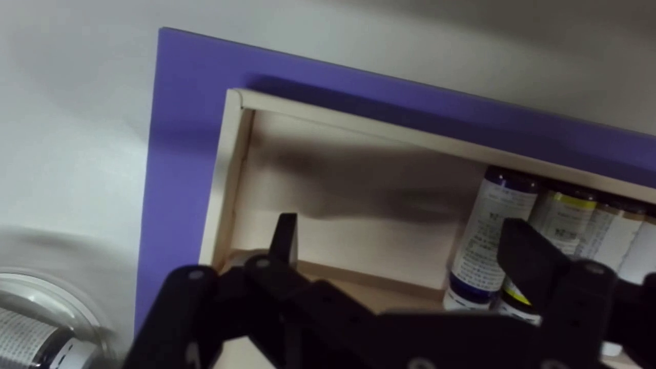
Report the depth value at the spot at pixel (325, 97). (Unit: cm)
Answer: 17.7 centimetres
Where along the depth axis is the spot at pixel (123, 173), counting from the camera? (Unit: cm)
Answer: 18.5 centimetres
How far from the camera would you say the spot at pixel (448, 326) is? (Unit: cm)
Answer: 9.2 centimetres
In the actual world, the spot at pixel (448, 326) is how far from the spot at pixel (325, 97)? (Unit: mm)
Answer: 118 millimetres
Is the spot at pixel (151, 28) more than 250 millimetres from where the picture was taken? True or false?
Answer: false
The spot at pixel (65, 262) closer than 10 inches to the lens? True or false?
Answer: true
